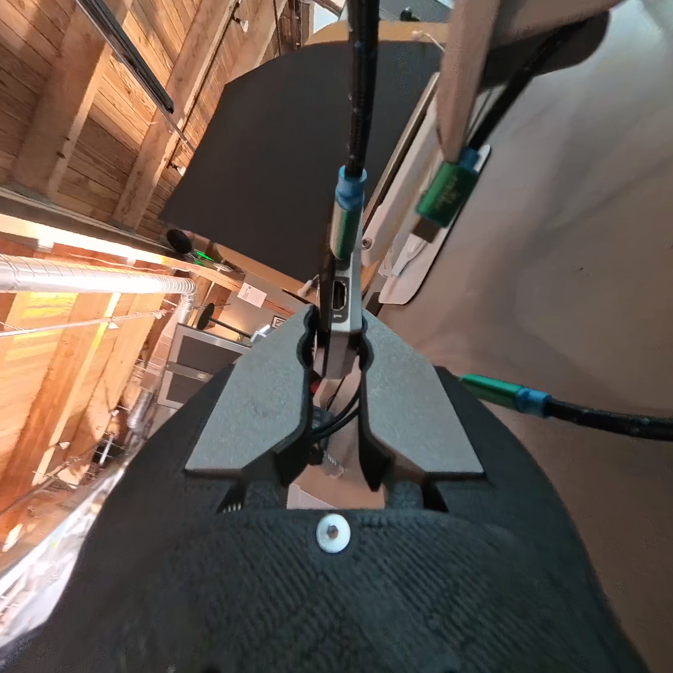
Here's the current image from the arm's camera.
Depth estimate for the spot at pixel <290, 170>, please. 1.2 ft
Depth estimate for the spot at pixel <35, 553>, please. 12.5 ft
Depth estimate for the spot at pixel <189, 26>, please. 11.0 ft
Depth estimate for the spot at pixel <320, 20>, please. 16.3 ft
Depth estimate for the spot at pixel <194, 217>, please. 1.4 ft
